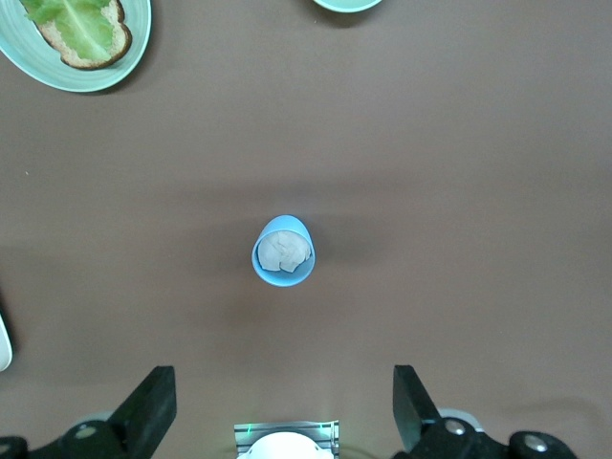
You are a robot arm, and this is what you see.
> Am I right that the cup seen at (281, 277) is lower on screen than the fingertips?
No
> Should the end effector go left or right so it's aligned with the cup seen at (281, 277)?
Left
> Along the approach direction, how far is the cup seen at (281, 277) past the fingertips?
About 32.7 cm
